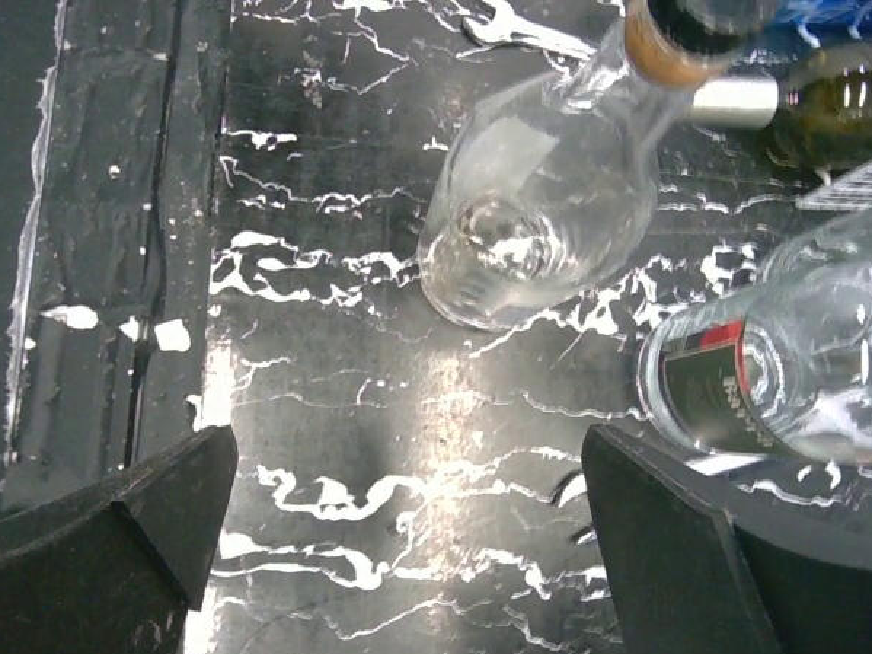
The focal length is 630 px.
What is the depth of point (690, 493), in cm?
9.7
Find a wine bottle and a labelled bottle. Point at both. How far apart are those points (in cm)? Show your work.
Wine bottle: pixel (866, 93), depth: about 35.8 cm
Labelled bottle: pixel (837, 364), depth: about 25.1 cm
Difference in the image plane: about 17.8 cm
Depth difference = 35.8 - 25.1 = 10.7 cm
Distance = sqrt(difference in the image plane^2 + depth difference^2) = sqrt(17.8^2 + 10.7^2) = 20.8 cm
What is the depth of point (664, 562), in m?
0.102
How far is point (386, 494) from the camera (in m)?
0.370
